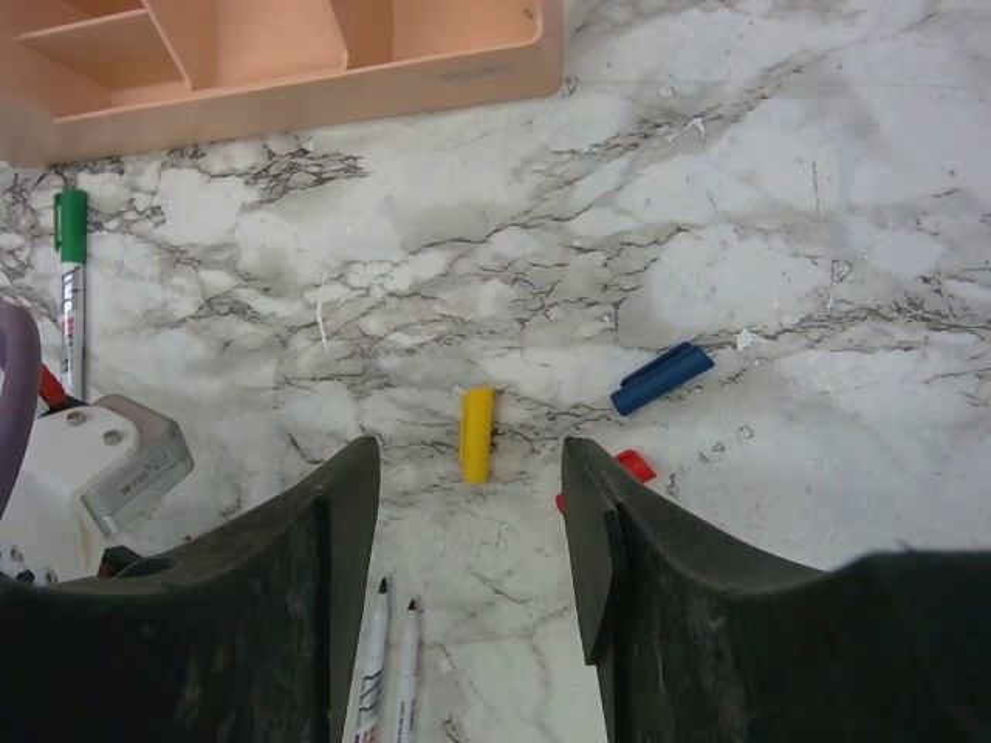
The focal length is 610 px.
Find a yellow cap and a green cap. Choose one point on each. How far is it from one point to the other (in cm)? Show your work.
Yellow cap: at (477, 432), depth ≈ 26.3 cm
Green cap: at (70, 225), depth ≈ 33.3 cm
Offset in the image plane ≈ 25.2 cm
Depth offset = 33.3 − 26.3 = 7.0 cm
Total distance = √(offset in the image plane² + depth offset²) = √(25.2² + 7.0²) = 26.2 cm
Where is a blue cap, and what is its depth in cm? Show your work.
Position in the image: (661, 378)
Edges: (612, 403), (703, 351)
Size in pixels = √((703 − 612)² + (403 − 351)²) = 105 px
Actual size ≈ 4.1 cm
Depth = focal length × actual size / size in pixels = 610 × 4.1 / 105 = 23.8 cm
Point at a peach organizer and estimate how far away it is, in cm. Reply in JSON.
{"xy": [279, 54], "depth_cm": 27.9}
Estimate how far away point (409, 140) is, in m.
0.29
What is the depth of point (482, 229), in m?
0.27
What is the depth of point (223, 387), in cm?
31.2
